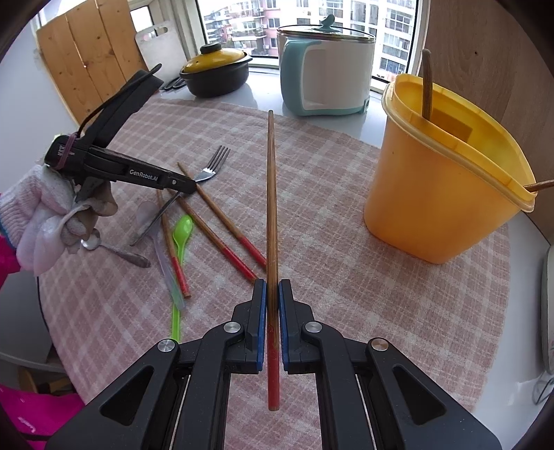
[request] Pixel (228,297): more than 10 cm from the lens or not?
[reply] Yep
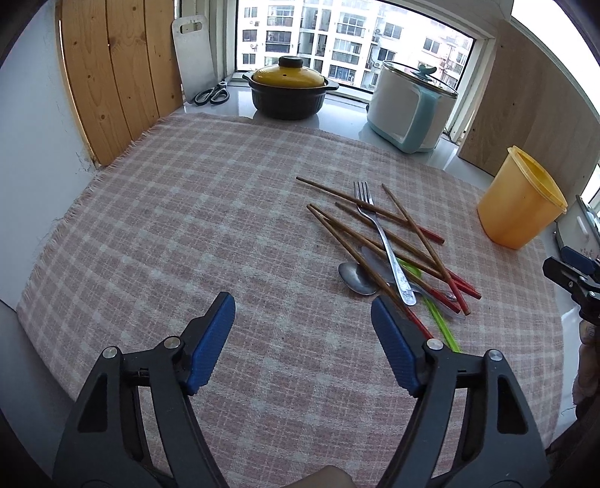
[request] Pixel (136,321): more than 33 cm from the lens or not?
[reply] Nope
